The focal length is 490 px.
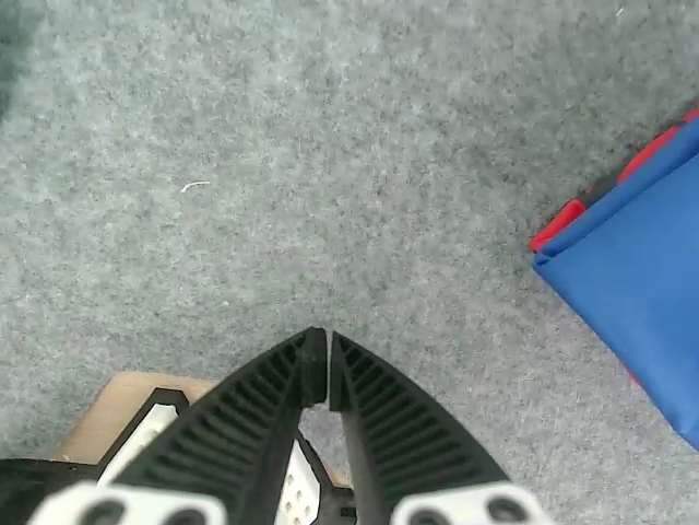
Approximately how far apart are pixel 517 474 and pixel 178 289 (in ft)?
0.653

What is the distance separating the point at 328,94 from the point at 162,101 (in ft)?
0.222

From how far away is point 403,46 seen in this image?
7.81 inches

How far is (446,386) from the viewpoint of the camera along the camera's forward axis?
24.6 cm

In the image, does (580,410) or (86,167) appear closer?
(86,167)

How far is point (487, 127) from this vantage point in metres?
0.209

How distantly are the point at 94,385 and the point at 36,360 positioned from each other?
0.029 m

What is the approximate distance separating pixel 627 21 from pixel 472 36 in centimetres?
6.3

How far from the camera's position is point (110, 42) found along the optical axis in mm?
194

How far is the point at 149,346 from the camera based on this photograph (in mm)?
236

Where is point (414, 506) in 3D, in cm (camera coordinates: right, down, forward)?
(0.8, 3.7, 7.6)

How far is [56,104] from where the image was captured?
20.0 cm

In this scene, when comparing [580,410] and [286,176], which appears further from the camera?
[580,410]

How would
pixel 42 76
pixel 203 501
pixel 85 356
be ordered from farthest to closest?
pixel 85 356 > pixel 42 76 > pixel 203 501

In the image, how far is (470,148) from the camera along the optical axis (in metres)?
0.212

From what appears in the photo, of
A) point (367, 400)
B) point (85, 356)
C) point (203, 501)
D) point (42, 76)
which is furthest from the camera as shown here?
point (85, 356)

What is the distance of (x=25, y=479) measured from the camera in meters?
0.238

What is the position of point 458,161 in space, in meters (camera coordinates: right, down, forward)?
(0.042, -0.044, 0.214)

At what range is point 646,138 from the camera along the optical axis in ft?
0.701

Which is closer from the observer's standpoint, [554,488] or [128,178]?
[128,178]

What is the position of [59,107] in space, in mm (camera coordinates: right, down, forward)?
(-122, -63, 201)

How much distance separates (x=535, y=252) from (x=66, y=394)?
23.2 cm

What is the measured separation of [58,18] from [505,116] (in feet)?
0.598
